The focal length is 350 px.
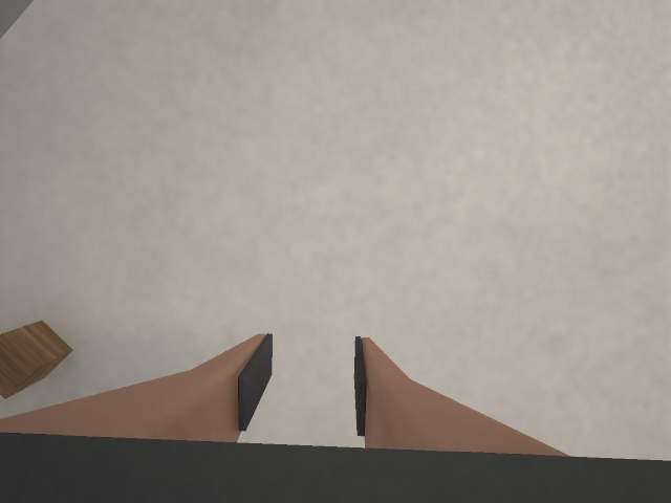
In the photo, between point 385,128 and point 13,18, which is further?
point 13,18

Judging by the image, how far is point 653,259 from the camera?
0.658 ft

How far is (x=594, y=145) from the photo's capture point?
0.640 ft

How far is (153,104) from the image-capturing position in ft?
0.637

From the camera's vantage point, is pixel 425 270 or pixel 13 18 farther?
pixel 13 18

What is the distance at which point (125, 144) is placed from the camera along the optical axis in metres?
0.196

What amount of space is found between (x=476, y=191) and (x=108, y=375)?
241 millimetres

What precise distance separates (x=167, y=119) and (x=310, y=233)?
102 mm

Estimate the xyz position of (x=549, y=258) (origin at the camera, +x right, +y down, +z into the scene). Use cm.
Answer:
(12.4, 0.4, 20.1)

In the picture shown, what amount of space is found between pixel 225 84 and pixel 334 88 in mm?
60

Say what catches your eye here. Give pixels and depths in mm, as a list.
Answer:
- cube [28,356]: 182 mm

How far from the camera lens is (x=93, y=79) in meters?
0.193

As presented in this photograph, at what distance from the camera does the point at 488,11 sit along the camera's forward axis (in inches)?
7.45

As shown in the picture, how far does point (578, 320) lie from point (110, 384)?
27.9 centimetres

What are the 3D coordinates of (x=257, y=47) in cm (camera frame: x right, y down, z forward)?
(-4.3, -11.2, 19.1)

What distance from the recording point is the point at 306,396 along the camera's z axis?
208mm

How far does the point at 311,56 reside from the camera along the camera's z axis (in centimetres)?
19.2
